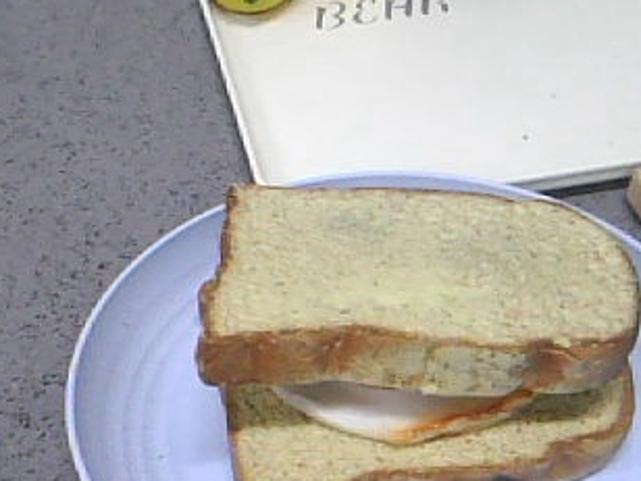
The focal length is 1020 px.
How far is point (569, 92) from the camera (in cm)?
51.5
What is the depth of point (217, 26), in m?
0.578
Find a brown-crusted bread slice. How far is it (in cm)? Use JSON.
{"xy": [431, 290], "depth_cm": 32.9}
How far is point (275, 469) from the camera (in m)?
0.326
